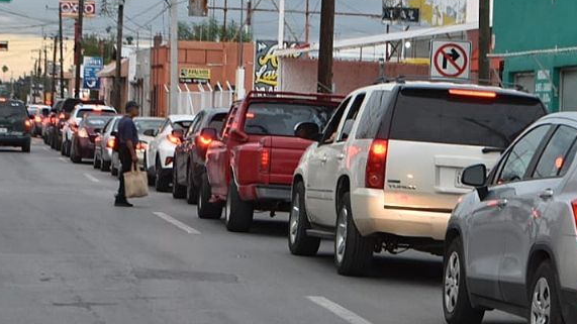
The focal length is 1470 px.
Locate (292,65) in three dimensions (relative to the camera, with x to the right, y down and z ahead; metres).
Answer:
(0.15, -3.58, 54.26)

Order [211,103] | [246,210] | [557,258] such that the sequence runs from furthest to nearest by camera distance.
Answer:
[211,103] > [246,210] > [557,258]

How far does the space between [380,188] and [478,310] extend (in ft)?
9.73

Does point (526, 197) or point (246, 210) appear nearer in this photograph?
point (526, 197)

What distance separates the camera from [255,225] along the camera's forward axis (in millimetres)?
22006

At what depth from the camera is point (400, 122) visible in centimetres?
1408

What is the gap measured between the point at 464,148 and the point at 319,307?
256cm

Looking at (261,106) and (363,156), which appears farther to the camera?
(261,106)

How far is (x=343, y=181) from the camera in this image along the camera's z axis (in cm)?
1518

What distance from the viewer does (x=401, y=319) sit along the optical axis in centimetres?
1186

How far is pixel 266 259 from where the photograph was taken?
16.5 metres

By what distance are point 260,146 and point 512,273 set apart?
9.42m

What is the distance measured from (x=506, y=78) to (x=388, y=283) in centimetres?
1871

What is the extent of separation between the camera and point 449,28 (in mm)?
38062

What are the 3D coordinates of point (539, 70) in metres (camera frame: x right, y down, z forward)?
(5.18, -1.90, 30.21)

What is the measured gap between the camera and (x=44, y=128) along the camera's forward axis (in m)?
66.8

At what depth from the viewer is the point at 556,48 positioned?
1140 inches

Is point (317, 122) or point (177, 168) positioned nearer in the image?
point (317, 122)

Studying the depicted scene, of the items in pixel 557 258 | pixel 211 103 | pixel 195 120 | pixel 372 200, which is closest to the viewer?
pixel 557 258

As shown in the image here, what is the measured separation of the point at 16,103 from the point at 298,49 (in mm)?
9640

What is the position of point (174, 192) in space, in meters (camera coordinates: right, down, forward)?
(-2.14, 0.57, 27.64)

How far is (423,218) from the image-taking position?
1397cm

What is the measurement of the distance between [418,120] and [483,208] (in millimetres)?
3156
